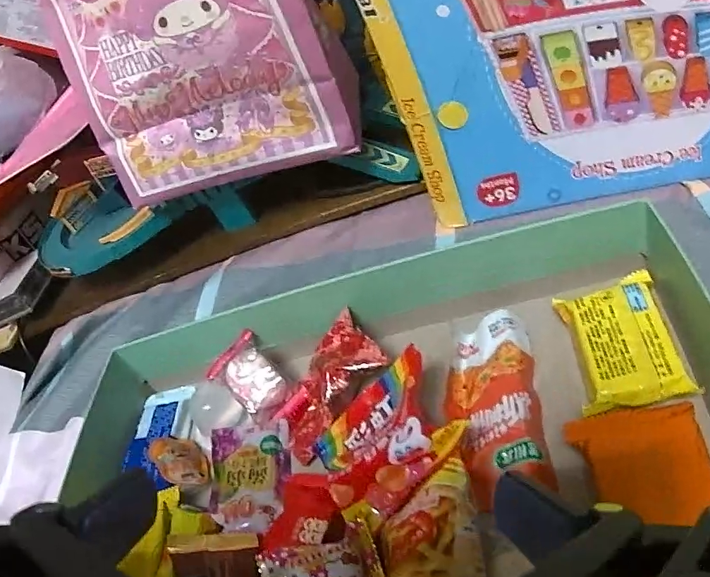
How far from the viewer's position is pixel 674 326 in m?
0.259

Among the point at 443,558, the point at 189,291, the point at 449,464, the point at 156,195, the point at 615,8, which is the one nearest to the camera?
the point at 443,558

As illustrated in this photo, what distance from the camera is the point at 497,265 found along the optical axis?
1.000ft

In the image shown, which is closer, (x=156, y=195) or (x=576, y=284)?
(x=576, y=284)

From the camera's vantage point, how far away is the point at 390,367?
27.9 cm

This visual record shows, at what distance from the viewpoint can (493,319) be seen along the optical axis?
1.002 feet

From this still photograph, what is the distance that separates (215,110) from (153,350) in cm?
19.1

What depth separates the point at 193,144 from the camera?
400 mm

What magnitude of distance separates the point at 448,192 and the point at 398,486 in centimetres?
23.9

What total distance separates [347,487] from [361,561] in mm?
39

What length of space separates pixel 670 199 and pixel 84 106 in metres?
0.468

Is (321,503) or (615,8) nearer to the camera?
(321,503)

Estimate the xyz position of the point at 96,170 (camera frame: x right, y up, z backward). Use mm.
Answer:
(-303, 148, -561)

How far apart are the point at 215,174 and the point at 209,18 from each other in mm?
140

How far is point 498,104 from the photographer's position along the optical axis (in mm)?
341

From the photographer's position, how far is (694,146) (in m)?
0.332

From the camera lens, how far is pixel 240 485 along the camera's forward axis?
11.10 inches

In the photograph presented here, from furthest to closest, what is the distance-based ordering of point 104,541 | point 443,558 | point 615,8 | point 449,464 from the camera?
point 615,8
point 449,464
point 443,558
point 104,541

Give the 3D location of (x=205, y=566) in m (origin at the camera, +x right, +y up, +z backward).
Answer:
(-0.075, -0.139, -0.230)

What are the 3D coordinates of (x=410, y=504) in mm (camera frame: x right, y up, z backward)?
(24, -88, -202)

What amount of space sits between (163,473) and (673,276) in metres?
0.324

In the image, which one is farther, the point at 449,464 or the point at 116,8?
the point at 116,8

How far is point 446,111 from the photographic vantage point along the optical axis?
35.0 cm
